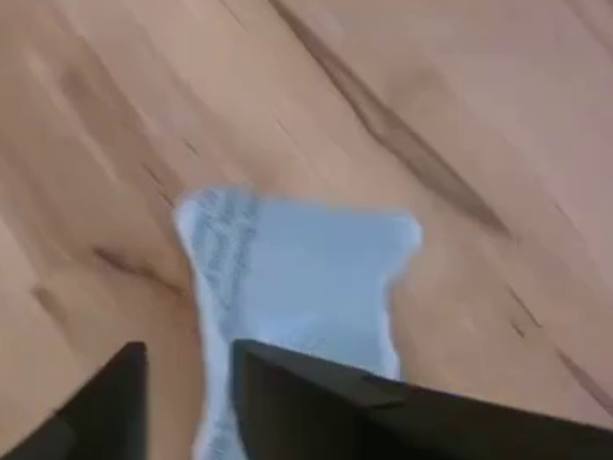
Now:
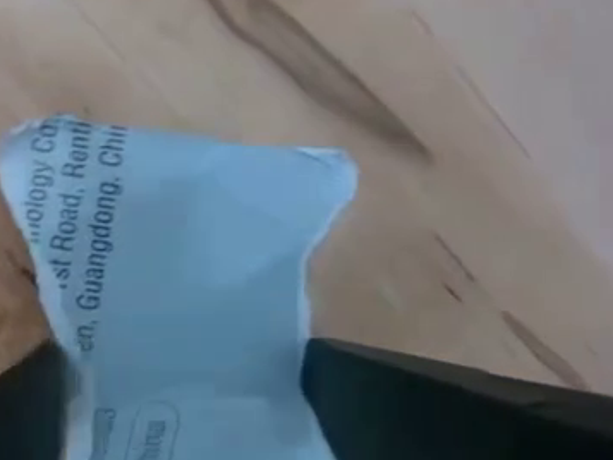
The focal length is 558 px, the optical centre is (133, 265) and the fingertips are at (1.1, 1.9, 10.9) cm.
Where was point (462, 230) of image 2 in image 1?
[529, 288]
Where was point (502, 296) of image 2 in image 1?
[558, 338]
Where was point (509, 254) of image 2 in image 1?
[565, 310]
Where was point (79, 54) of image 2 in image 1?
[272, 144]
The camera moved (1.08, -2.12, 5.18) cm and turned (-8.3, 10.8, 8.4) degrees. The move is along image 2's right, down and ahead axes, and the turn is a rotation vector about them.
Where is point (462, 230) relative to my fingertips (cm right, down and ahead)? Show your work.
Same point in image 1: (529, 288)
Lens distortion: small
With the camera's turn undone = (529, 288) rotated by (8.3, -10.8, -8.4) degrees = (385, 163)
Parallax in x = 385 - 462 = -77 px
Pixels from centre = 385 - 133 = 252 px
Depth = (focal length · move right - pixels from centre · move ahead) / parallax = (558 · 1.08 - 252 · 5.18) / (-77) = (602.64 - 1305.36) / (-77) = -702.72 / (-77) = 9.1 cm
Right of the camera = (x - centre x) · depth / focal length = (462 - 133) · 9.1 / 558 = 5.4 cm
Down from the camera = (y - centre y) · depth / focal length = (230 - 265) · 9.1 / 558 = -0.6 cm
Offset = (right, down, depth) - fingertips = (5.4, -0.6, 9.1) - (1.1, 1.9, 10.9) = (4.3, -2.5, -1.8) cm
Between the fingers? no
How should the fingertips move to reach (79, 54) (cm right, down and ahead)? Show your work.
Same point in image 1: (272, 144)
Lens distortion: small
With the camera's turn undone = (272, 144) rotated by (8.3, -10.8, -8.4) degrees = (143, 48)
Parallax in x = 143 - 79 = 64 px
Pixels from centre = 143 - 133 = 10 px
Depth = (focal length · move right - pixels from centre · move ahead) / parallax = (558 · 1.08 - 10 · 5.18) / 64 = (602.64 - 51.8) / 64 = 550.84 / 64 = 8.6 cm
Right of the camera = (x - centre x) · depth / focal length = (79 - 133) · 8.6 / 558 = -0.8 cm
Down from the camera = (y - centre y) · depth / focal length = (54 - 265) · 8.6 / 558 = -3.3 cm
Offset = (right, down, depth) - fingertips = (-0.8, -3.3, 8.6) - (1.1, 1.9, 10.9) = (-1.9, -5.2, -2.3) cm
Between the fingers? no
